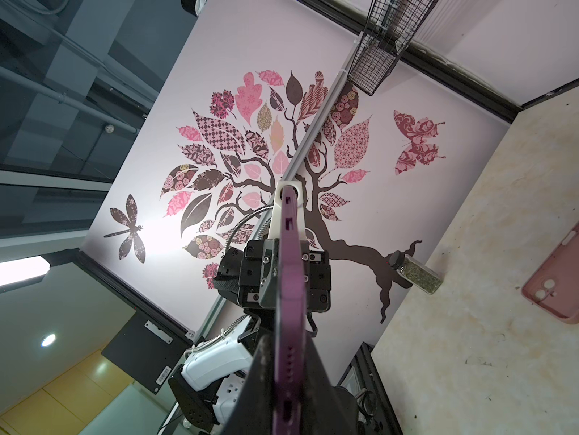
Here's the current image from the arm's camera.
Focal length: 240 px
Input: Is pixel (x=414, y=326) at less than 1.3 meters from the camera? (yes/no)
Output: yes
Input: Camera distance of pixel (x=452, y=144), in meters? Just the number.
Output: 0.698
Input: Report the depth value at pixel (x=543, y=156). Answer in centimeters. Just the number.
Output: 47.0
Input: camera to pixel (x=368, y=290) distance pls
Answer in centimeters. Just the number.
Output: 74.2
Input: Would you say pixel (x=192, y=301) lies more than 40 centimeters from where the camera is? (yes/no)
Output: yes
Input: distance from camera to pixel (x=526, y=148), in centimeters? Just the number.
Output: 52.7
